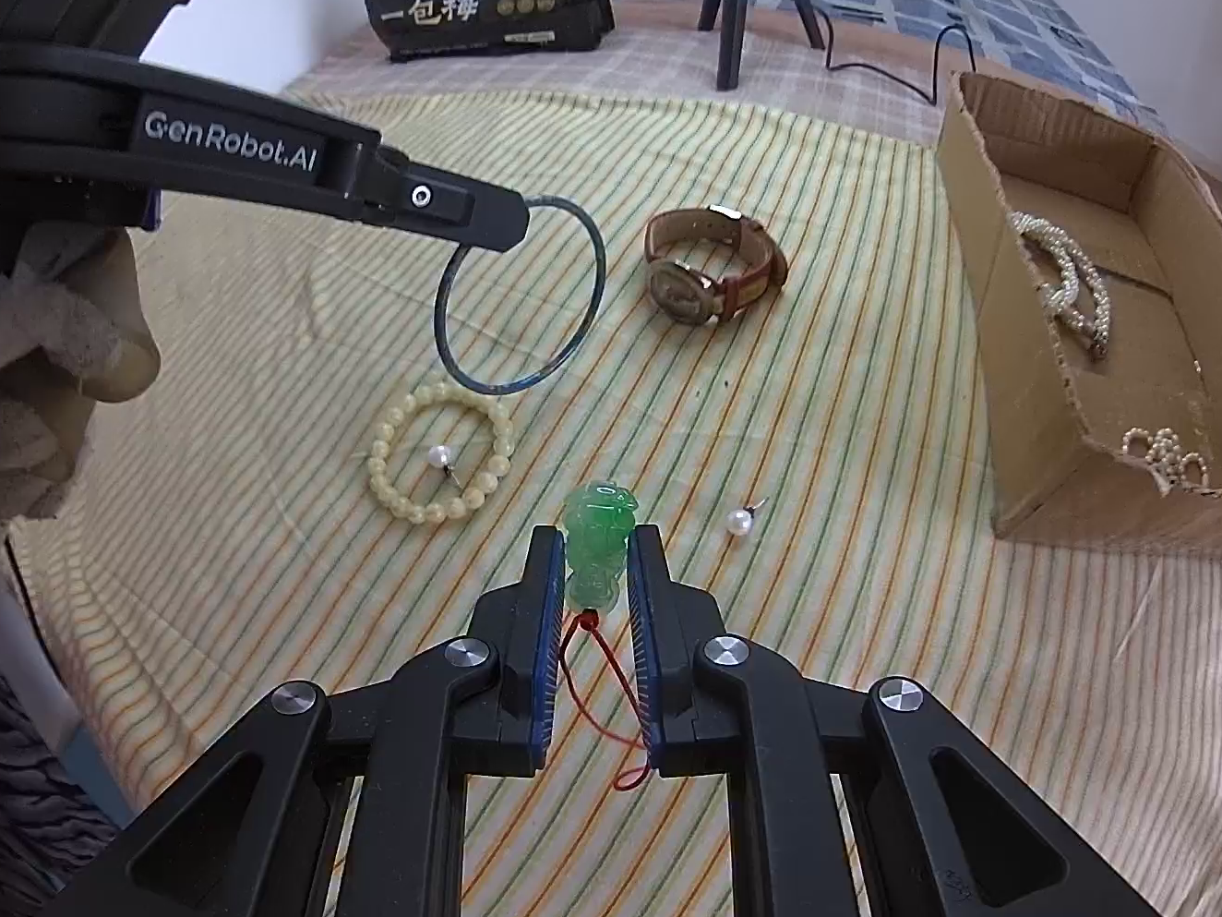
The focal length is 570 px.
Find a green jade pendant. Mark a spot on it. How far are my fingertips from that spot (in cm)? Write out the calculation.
Where the fingertips would meet: pixel (599, 553), depth: about 12.9 cm
Green jade pendant: pixel (598, 509), depth: about 11.8 cm
Ahead = object depth - fingertip depth = 11.8 - 12.9 = -1.1 cm
Right of the fingertips: about 0.0 cm
Down from the fingertips: about -1.3 cm
Total distance = sqrt(ahead^2 + right^2 + down^2) = sqrt((-1.1)^2 + 0.0^2 + (-1.3)^2) = 1.7 cm
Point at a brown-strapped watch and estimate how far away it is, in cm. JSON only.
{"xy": [686, 292], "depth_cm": 22.2}
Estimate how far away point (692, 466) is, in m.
0.192
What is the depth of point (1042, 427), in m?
0.132
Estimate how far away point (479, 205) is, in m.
0.140
